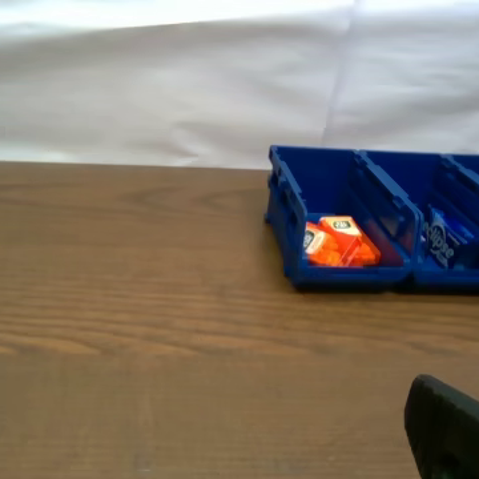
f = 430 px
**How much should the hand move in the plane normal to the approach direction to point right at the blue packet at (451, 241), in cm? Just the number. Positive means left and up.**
[-22.6, -10.6]

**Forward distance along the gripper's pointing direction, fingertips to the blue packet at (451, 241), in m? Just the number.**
0.303

